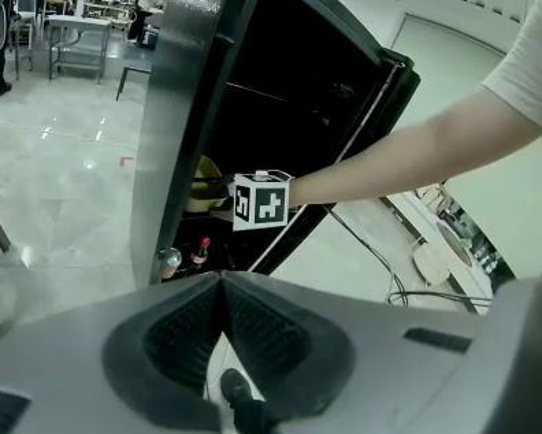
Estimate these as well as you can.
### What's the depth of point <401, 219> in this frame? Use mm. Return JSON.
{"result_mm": 2908}

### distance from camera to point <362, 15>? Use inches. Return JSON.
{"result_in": 90.5}

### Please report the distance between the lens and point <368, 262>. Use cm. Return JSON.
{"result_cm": 182.6}

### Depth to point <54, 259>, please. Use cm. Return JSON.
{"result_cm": 61.5}

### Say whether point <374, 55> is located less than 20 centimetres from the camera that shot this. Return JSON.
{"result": false}

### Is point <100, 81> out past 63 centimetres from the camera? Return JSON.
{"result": true}

